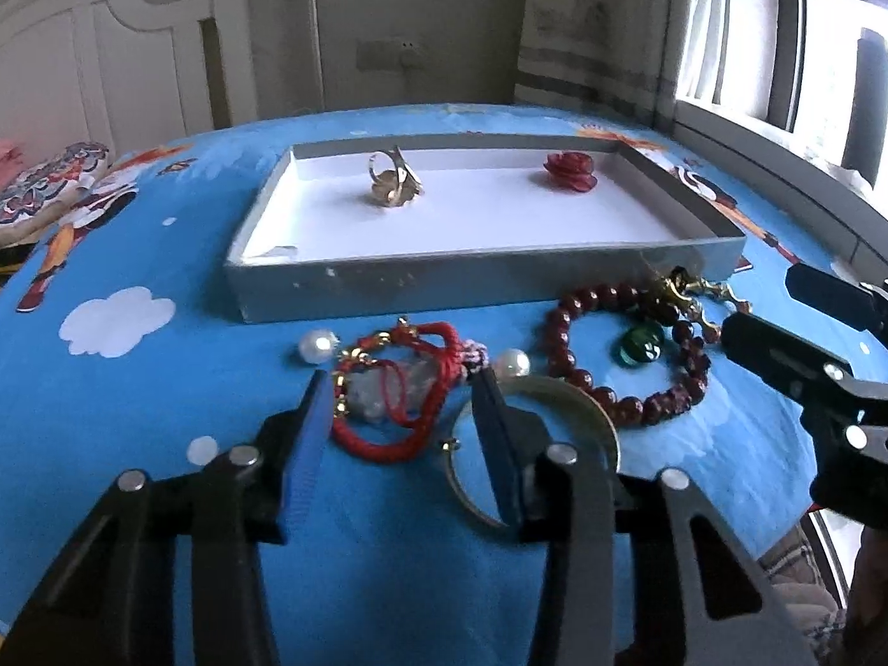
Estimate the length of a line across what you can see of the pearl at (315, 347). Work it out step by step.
Physical size ≈ 1.6 cm
Endpoints: (298, 347), (337, 347)
Apparent size = 337 - 298 = 39 px
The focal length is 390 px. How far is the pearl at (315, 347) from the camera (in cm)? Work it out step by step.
Depth = focal length * physical size / apparent size = 390 * 1.6 / 39 = 16.0 cm
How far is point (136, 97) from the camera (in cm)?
77.8
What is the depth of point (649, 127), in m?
0.518
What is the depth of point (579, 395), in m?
0.130
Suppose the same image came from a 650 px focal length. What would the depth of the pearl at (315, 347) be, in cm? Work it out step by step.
Depth = focal length * physical size / apparent size = 650 * 1.6 / 39 = 26.7 cm
